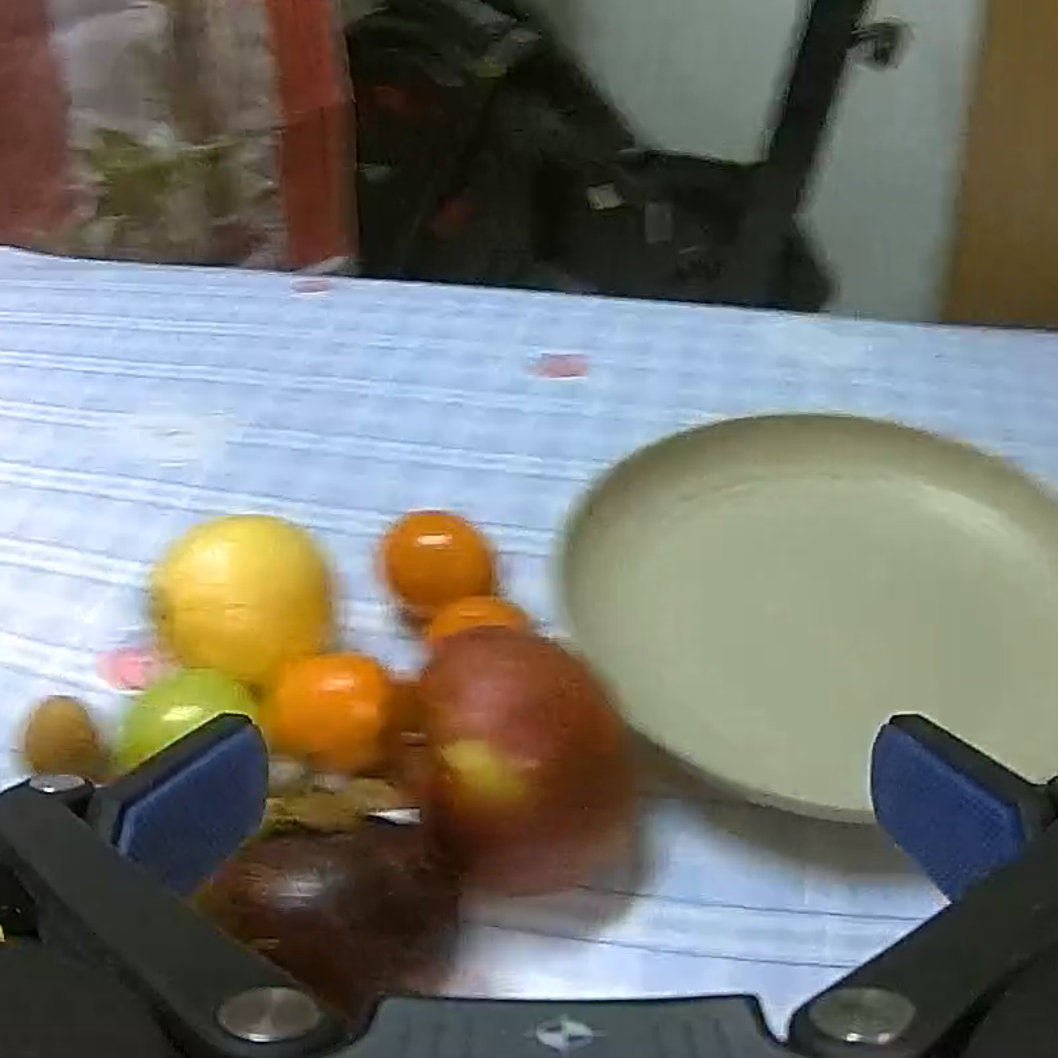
Question: Determine the physical width of the red apple at 529,777. Give it in mm.
Answer: Approximately 49mm.

Question: Say which is more distant from the camera: the lemon at 236,589 or the exercise bike.
Answer: The exercise bike.

Question: How far off is the red apple at 529,777 from whoever took this picture (mm)?
Answer: Approximately 228mm.

